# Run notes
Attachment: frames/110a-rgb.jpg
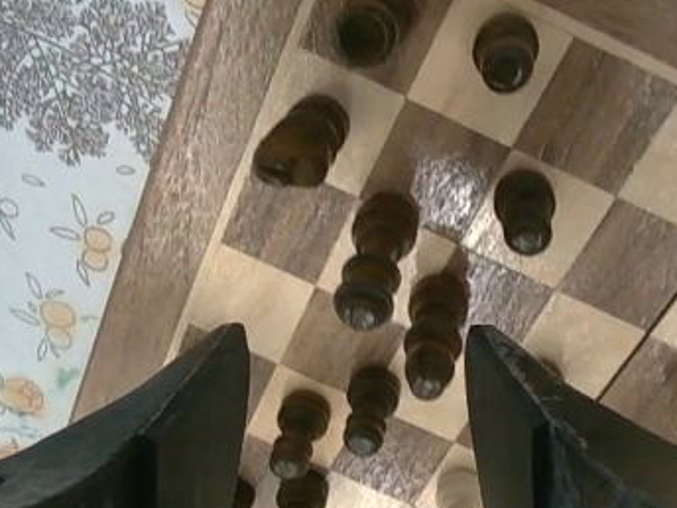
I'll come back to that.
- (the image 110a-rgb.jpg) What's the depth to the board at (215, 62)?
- ~0.198 meters
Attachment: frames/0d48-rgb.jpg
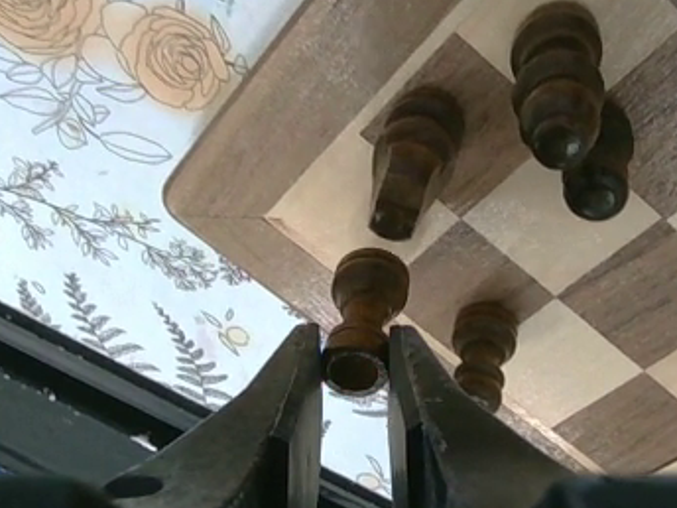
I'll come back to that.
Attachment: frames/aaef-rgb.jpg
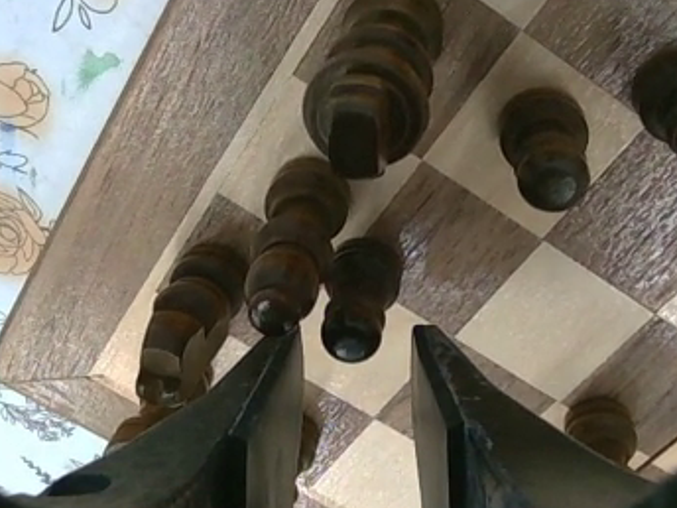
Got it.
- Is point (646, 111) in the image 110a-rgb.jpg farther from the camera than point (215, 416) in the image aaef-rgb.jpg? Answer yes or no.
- yes
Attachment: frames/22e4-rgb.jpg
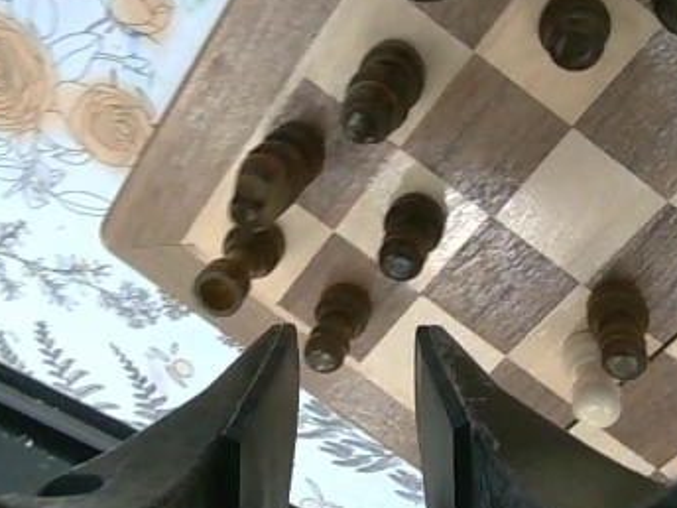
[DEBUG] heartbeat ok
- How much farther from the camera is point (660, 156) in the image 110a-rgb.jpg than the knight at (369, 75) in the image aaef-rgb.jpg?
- 0.092 meters
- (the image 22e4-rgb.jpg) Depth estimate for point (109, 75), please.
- ~0.235 meters
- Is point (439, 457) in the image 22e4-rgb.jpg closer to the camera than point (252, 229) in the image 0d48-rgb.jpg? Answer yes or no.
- yes
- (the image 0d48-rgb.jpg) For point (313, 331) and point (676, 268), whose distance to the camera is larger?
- point (676, 268)
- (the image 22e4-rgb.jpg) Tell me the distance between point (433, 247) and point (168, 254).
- ~0.081 meters
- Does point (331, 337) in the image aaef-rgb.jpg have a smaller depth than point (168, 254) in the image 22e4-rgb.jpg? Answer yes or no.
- yes
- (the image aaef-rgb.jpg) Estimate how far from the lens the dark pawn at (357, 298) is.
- ~0.145 meters
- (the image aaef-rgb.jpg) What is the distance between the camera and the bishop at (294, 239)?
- ~0.130 meters
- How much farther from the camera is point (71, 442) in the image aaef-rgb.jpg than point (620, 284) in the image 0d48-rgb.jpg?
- 0.069 meters
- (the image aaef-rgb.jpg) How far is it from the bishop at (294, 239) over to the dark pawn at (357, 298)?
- ~0.021 meters
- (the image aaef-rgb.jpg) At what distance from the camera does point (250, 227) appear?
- ~0.163 meters
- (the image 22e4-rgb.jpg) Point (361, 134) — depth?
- ~0.154 meters
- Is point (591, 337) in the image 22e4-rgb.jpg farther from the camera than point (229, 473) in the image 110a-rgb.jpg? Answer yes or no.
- yes
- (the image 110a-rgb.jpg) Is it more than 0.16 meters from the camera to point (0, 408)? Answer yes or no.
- yes
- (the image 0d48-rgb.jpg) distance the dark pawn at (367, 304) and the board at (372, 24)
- ~0.056 meters
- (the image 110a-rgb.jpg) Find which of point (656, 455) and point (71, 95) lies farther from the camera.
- point (71, 95)
